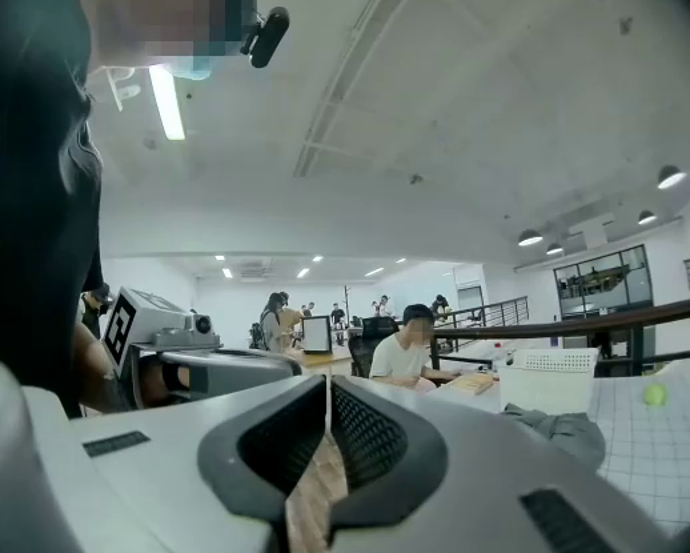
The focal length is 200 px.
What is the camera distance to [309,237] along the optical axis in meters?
2.907

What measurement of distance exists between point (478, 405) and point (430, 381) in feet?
2.035

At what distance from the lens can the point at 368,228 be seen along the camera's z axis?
3293 mm

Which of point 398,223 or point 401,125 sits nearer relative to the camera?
point 401,125

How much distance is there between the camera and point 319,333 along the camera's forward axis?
233.2 cm

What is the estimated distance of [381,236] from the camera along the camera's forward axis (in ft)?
11.081

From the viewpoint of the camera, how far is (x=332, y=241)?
3.038 meters

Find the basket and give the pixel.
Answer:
(548, 379)

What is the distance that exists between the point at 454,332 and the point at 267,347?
1.885 metres

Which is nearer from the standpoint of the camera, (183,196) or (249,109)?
(249,109)

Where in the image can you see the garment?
(561, 427)

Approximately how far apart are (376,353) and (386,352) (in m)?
0.073

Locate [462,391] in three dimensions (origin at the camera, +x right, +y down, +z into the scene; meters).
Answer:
(0.611, 0.581, 0.870)

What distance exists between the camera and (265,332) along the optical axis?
2088mm

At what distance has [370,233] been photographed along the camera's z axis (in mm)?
3303

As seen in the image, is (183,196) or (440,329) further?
(183,196)

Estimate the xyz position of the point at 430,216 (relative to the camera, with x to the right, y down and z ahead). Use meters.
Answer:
(1.744, -1.210, 3.836)

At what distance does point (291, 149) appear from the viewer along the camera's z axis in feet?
7.763

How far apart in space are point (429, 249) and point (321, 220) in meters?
2.189
